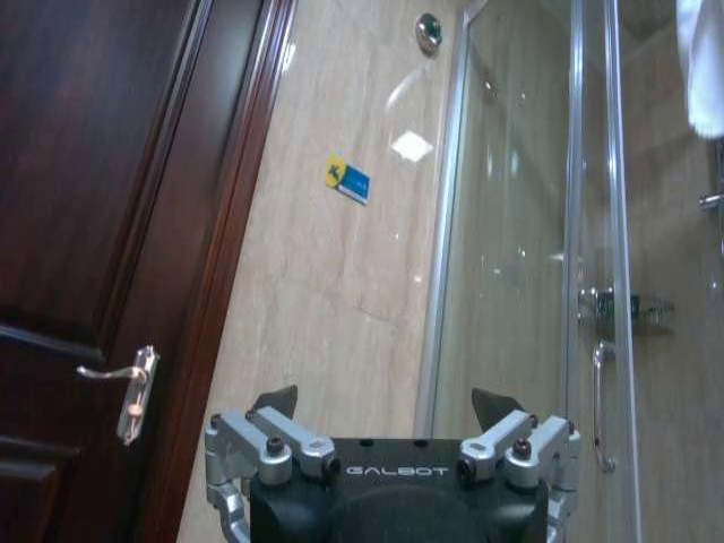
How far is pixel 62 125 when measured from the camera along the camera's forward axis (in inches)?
30.00

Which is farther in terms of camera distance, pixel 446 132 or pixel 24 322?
pixel 446 132

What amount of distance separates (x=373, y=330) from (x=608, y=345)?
1.630ft

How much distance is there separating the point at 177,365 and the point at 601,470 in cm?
77.1

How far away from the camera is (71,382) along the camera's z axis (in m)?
0.704

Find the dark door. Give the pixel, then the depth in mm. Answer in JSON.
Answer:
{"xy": [89, 226], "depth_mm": 756}

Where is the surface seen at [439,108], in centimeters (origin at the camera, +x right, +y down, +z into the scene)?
(22.7, -38.3, 114.6)

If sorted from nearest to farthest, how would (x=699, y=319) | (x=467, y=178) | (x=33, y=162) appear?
(x=33, y=162) < (x=467, y=178) < (x=699, y=319)

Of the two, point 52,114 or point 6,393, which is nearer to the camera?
point 6,393

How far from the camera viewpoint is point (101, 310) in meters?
0.743

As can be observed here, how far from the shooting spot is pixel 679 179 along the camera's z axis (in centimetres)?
134.0

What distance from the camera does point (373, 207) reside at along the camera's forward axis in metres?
0.981

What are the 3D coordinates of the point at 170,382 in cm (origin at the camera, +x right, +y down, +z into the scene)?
(-41.1, 17.5, 76.1)

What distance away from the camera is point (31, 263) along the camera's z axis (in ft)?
2.309

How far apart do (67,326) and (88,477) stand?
0.224 metres

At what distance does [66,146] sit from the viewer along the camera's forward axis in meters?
0.759

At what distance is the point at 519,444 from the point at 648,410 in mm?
1461

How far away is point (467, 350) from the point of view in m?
0.917
